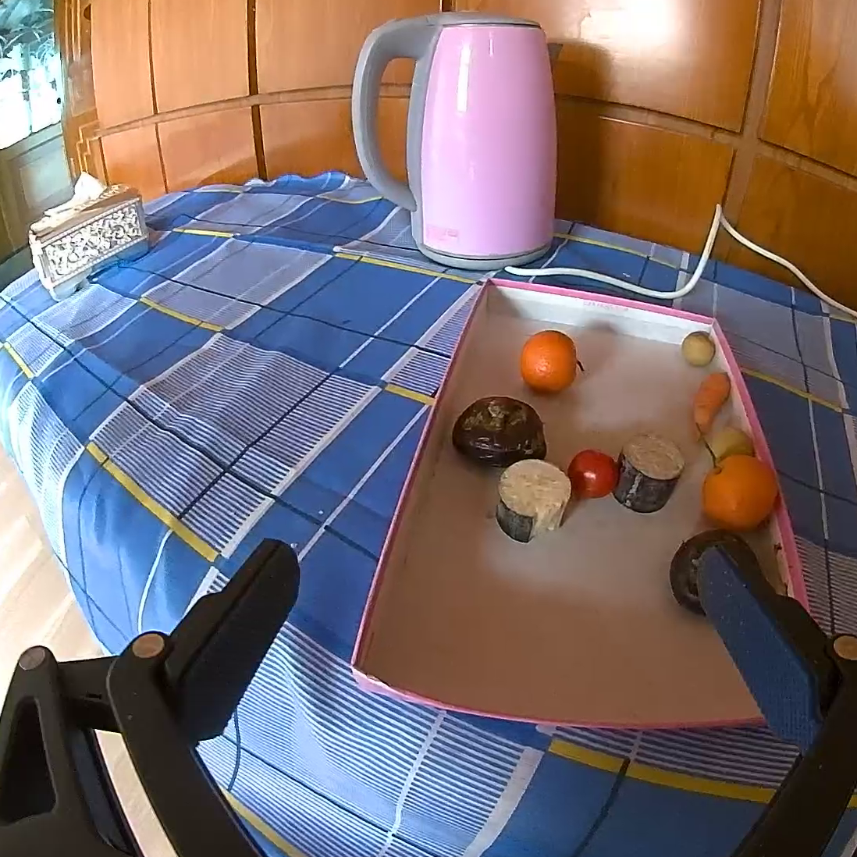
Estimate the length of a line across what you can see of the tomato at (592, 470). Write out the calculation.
Actual size ≈ 2.4 cm
Endpoints: (591, 450), (595, 498)
Size in pixels = √((595 - 591)² + (498 - 450)²) = 48 px
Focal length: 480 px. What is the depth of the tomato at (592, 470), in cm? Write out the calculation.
Depth = focal length × actual size / size in pixels = 480 × 2.4 / 48 = 24.0 cm
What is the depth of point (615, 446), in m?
0.275
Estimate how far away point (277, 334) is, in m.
0.356
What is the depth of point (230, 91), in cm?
63.4
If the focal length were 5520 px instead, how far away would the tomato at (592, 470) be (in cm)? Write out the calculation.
Depth = focal length × actual size / size in pixels = 5520 × 2.4 / 48 = 276.0 cm
